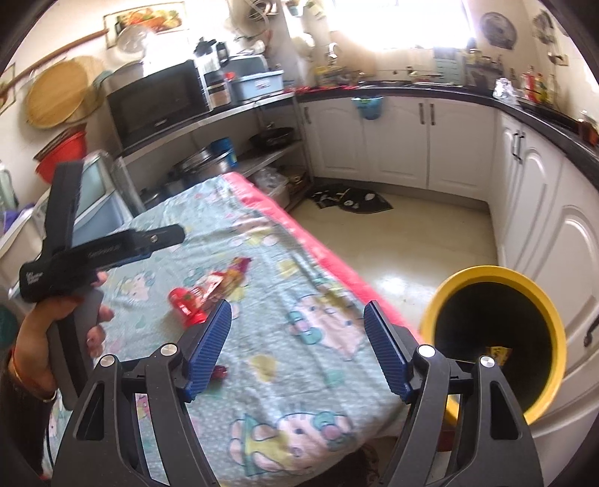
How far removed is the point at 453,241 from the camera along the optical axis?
1017mm

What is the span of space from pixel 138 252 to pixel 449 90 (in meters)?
1.460

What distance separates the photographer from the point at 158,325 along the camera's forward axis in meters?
0.282

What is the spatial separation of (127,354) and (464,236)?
1419 millimetres

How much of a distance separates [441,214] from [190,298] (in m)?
1.411

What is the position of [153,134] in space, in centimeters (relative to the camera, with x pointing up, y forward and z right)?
(43.3, 68.8, -55.9)

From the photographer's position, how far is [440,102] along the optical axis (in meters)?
0.868

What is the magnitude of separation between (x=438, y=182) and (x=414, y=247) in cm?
49.7

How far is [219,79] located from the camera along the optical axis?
0.890m

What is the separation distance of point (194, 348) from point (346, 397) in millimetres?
163

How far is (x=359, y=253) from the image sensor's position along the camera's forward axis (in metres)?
1.125

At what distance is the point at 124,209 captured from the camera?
76.1 centimetres

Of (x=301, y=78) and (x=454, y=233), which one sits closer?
(x=454, y=233)

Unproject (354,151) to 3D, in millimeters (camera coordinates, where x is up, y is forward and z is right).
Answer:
(624, 1389, 376)

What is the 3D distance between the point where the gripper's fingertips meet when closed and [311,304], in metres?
0.146

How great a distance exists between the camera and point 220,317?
0.342 ft

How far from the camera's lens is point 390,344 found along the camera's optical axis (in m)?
0.081

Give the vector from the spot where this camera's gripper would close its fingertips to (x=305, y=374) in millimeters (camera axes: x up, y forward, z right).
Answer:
(-91, 74, 7)

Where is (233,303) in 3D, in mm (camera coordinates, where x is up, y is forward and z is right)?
(-77, 295, -86)

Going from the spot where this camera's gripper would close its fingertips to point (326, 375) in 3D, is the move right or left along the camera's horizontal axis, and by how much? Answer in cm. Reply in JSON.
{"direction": "right", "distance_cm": 2.7}

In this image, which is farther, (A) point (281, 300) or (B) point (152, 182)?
(B) point (152, 182)

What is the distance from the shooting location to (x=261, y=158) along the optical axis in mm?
1322

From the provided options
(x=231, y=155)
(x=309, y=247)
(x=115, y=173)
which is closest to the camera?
(x=309, y=247)

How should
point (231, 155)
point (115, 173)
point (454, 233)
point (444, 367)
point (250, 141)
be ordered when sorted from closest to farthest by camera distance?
point (444, 367)
point (115, 173)
point (454, 233)
point (231, 155)
point (250, 141)

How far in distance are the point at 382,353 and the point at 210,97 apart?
1.223 m

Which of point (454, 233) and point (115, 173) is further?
point (454, 233)

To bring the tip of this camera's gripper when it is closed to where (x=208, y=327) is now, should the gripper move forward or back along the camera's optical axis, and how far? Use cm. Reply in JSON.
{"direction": "back", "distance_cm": 3.7}
